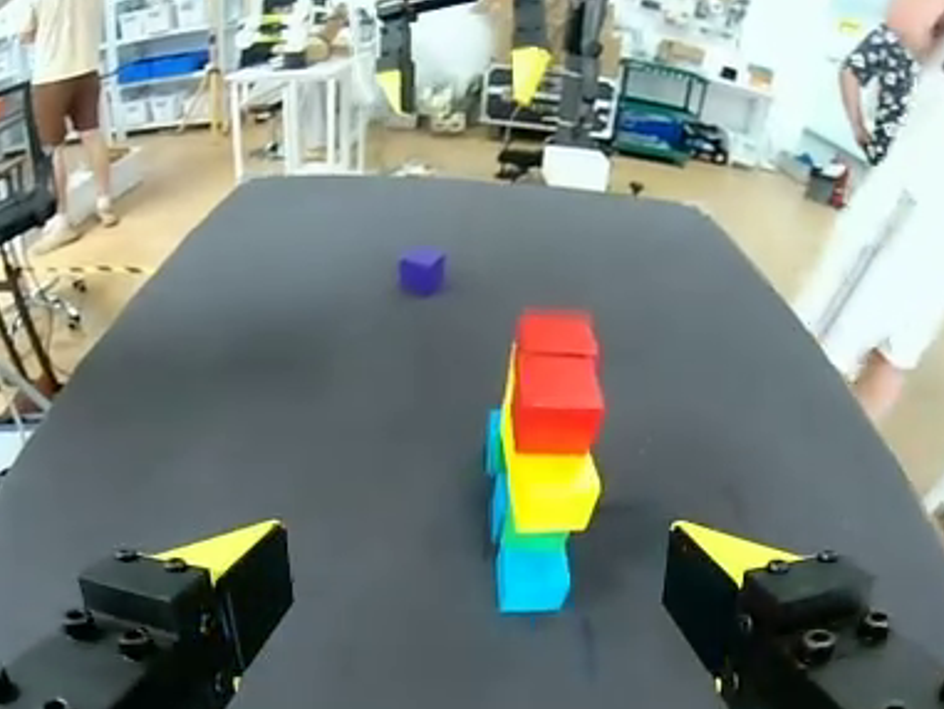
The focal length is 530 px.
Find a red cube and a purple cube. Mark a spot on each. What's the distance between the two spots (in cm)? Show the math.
Red cube: pixel (561, 407), depth ≈ 19.3 cm
Purple cube: pixel (422, 266), depth ≈ 44.8 cm
Gap across the image ≈ 12.8 cm
Depth gap = 44.8 − 19.3 = 25.5 cm
Total distance = √(gap across the image² + depth gap²) = √(12.8² + 25.5²) = 28.5 cm
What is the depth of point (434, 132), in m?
3.579
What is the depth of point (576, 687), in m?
0.205
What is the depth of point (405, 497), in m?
0.288
